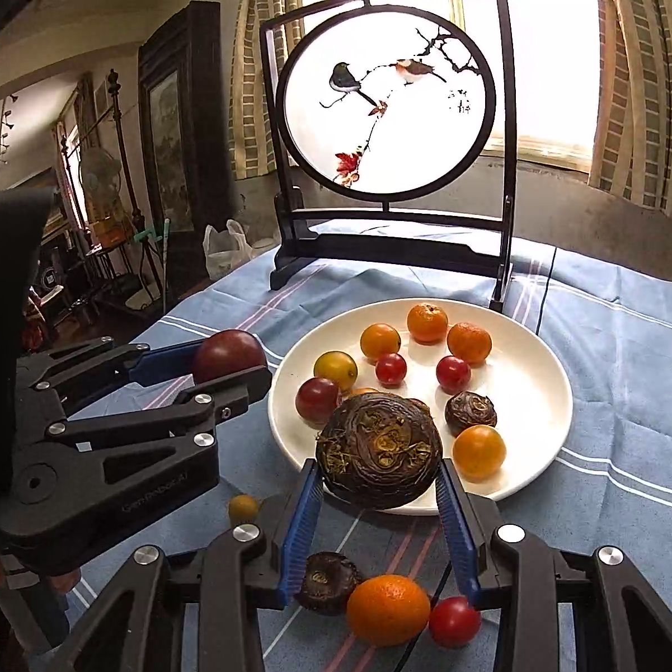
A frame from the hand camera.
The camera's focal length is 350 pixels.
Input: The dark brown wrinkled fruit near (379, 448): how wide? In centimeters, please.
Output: 4.1cm
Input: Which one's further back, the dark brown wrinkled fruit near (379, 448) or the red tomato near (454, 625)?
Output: the red tomato
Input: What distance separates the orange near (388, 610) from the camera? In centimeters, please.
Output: 14.5cm
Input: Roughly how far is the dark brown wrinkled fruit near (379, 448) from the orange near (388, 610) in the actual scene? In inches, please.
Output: 3.9in
